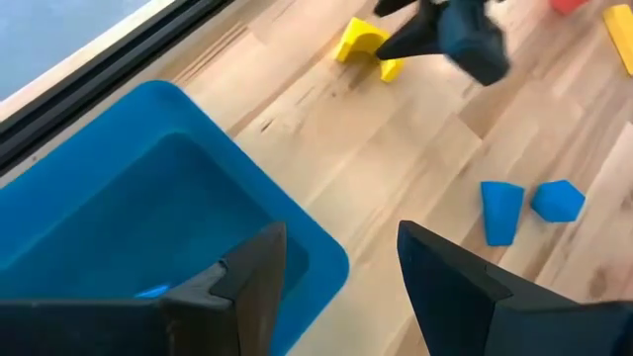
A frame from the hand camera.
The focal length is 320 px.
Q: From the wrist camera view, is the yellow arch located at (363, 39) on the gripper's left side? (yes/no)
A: no
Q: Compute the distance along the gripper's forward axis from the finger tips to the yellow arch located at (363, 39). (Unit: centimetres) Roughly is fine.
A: ~24 centimetres
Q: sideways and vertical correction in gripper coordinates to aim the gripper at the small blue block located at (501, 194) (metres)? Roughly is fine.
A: right 0.17 metres, down 0.06 metres
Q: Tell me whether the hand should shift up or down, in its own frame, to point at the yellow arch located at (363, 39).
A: up
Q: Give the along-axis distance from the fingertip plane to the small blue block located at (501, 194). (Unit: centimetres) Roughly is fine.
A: ~19 centimetres
